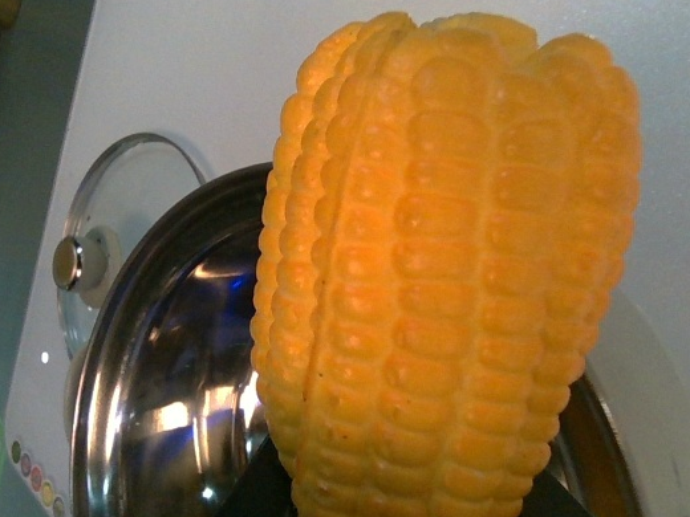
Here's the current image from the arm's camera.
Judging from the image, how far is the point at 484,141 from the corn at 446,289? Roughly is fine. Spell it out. two centimetres
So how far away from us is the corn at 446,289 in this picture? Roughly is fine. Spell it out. six centimetres
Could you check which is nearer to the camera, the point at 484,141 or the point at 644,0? the point at 484,141
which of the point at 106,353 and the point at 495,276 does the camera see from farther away the point at 106,353
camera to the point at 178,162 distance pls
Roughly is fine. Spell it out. forty-four centimetres
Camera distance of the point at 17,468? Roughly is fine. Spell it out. fifty-nine centimetres
